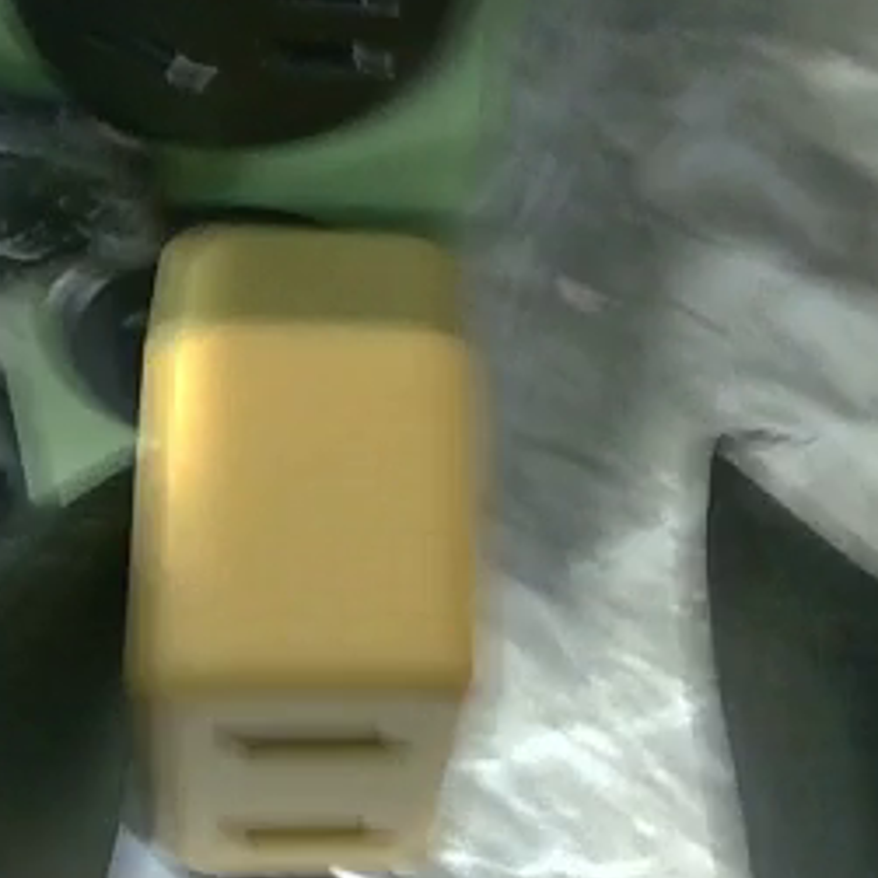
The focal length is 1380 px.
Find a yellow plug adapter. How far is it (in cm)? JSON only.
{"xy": [302, 634], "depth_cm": 10.3}
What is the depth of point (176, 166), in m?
0.12
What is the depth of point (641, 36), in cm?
15.8
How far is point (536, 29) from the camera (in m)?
0.17
